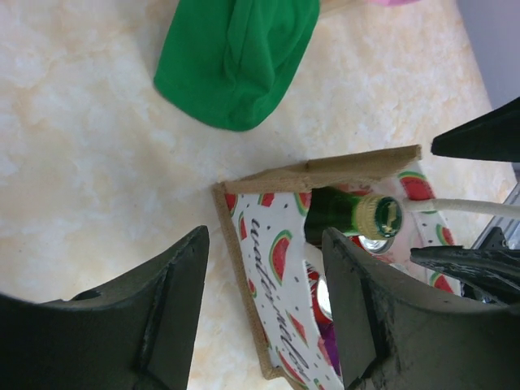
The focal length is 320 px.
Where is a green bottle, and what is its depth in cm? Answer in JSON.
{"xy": [370, 215], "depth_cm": 18.4}
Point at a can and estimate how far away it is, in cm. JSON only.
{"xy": [322, 312], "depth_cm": 25.5}
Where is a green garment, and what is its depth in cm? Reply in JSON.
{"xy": [231, 56], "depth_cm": 29.9}
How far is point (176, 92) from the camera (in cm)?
31.0
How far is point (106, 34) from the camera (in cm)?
28.8
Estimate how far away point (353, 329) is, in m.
0.097
